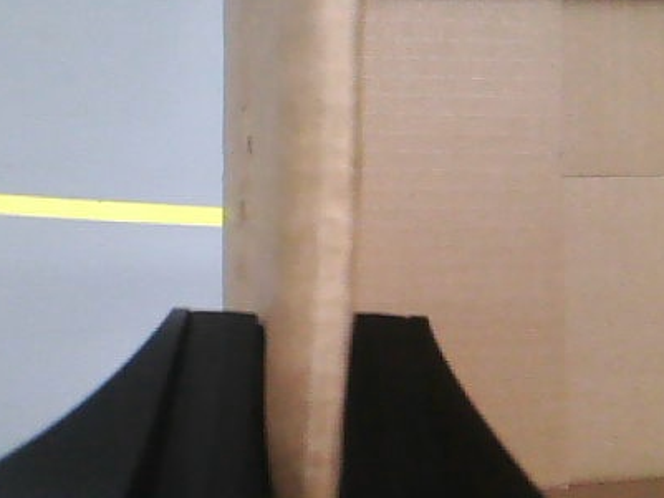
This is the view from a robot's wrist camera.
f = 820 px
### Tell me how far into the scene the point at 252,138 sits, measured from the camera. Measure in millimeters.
About 126 mm.

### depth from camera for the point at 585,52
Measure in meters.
Somewhere near 0.333 m.

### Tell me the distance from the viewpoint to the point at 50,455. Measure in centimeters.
7.6 cm.

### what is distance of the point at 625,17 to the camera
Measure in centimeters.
About 33.3 cm from the camera.

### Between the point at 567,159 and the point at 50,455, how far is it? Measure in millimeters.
About 292 mm.

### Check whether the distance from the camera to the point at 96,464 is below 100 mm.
yes

